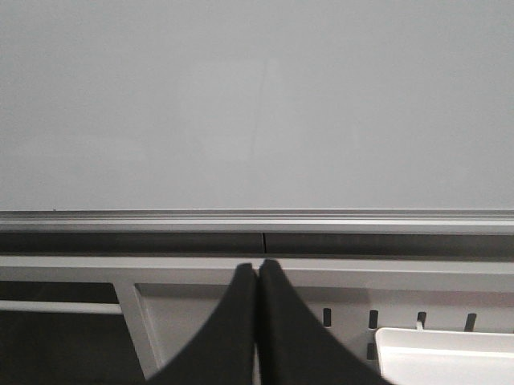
offset fingertips→the white tray at (445, 352), gripper frame, all three axes
(Unit: inches) Roughly is fine. The gripper-frame move from the fingertips to the white tray at (445, 352) is 6 inches to the right, 7 inches down and 7 inches forward.
